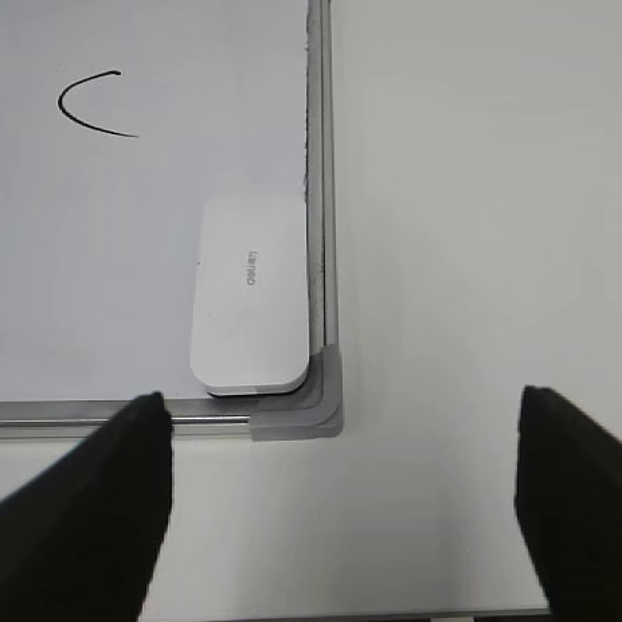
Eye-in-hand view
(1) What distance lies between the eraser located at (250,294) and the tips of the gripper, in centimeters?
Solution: 26
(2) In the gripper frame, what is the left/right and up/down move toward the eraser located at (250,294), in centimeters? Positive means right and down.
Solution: [-5, 8]
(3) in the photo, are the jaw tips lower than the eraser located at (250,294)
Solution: yes
